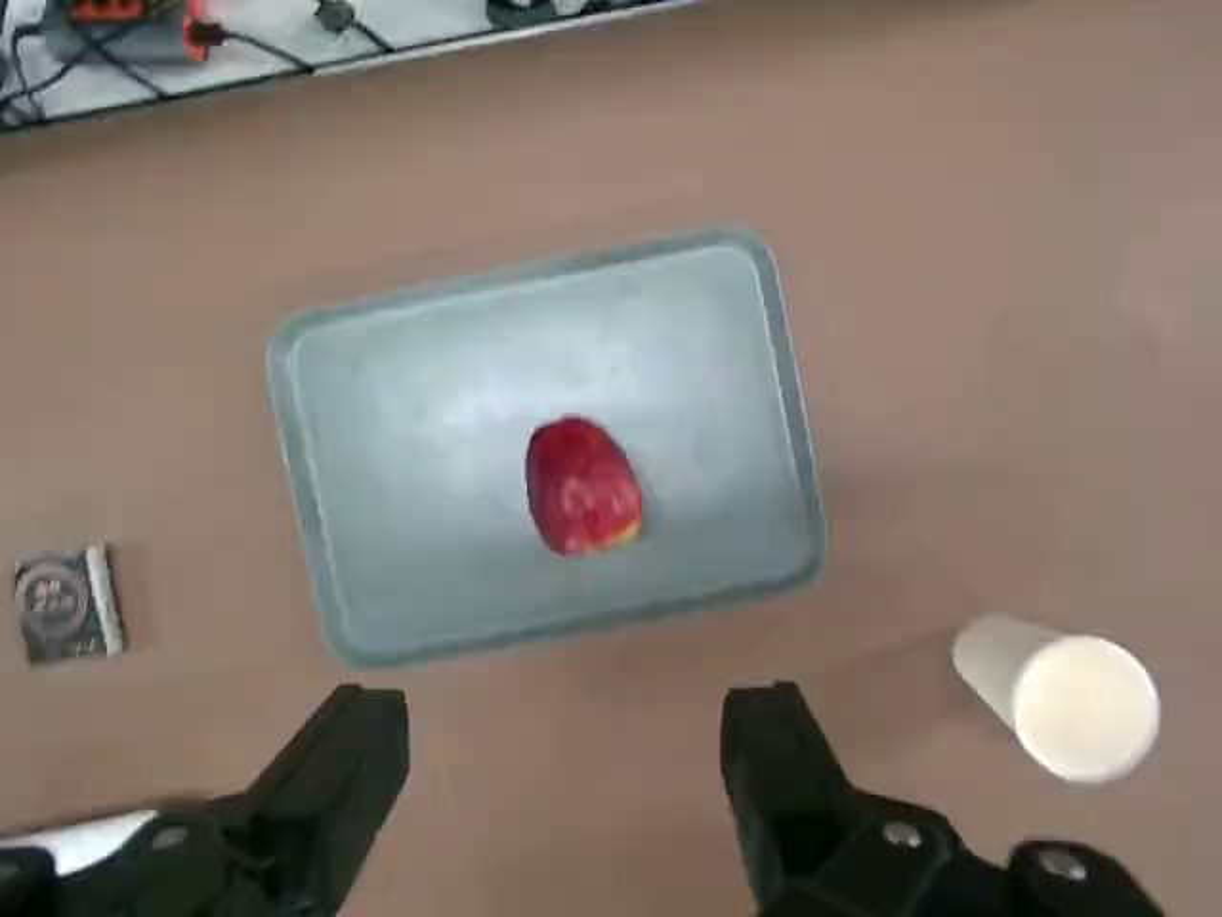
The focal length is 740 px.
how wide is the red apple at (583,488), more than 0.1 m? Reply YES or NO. NO.
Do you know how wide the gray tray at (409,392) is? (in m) I'd estimate 0.248 m.
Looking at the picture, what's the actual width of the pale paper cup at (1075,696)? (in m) Just about 0.073 m.
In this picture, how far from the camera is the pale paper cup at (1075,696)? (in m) It's about 0.403 m away.
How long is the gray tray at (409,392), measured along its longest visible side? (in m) It's 0.354 m long.
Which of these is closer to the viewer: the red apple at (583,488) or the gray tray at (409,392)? The red apple is closest.
